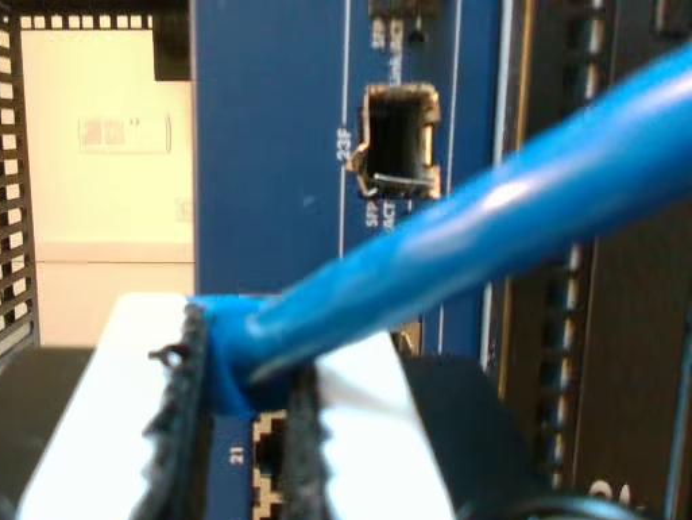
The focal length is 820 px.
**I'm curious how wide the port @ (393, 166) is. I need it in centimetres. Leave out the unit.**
1.1

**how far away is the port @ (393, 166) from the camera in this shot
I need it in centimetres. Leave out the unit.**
12.5

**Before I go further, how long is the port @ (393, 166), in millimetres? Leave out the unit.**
16

